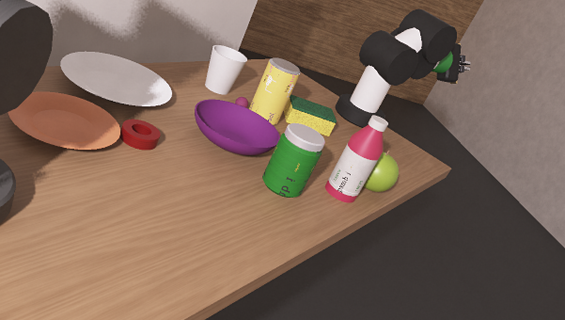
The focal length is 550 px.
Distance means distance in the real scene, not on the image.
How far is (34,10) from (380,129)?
0.58 m

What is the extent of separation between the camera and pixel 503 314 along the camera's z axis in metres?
2.64

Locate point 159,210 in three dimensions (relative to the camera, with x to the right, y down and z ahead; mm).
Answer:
(-164, 67, 721)

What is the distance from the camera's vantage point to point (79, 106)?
846 mm

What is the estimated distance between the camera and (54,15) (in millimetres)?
1072

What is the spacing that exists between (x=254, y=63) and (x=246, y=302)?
94.3 cm

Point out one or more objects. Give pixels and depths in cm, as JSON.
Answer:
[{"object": "plate", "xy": [116, 79], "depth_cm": 100.0}, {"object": "bottle", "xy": [357, 161], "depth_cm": 92.5}, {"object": "cup", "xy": [224, 69], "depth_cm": 111.8}]

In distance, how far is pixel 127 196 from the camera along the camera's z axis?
719mm

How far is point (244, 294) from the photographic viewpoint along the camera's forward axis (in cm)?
68.7

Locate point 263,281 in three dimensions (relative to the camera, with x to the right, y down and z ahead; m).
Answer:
(-0.025, 0.159, 0.718)

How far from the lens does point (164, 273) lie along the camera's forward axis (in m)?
0.62

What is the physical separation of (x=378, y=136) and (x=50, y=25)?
1.833ft

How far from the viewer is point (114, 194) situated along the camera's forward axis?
710 mm

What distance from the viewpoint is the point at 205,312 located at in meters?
0.62
